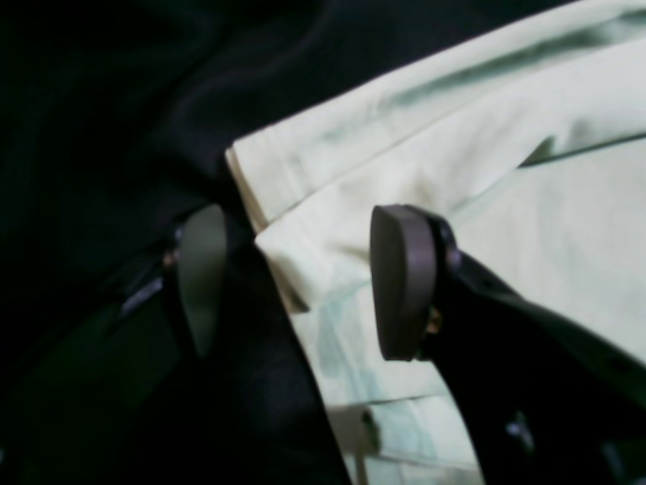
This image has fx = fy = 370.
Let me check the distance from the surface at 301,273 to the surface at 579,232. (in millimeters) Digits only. 119
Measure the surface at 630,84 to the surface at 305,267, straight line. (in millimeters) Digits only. 154
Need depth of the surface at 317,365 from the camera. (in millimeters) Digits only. 165
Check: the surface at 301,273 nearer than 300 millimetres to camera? Yes
